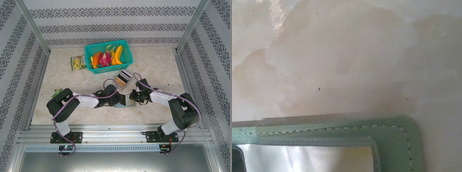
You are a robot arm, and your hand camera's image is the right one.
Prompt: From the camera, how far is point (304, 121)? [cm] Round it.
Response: Around 10 centimetres

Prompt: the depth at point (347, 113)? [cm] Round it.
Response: Around 9 centimetres

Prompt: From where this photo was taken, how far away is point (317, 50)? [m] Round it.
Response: Around 0.09 metres

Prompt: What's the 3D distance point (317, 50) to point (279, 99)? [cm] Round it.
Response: Around 2 centimetres

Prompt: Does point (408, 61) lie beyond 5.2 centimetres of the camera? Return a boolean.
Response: True

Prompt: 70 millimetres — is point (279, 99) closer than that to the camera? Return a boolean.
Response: False

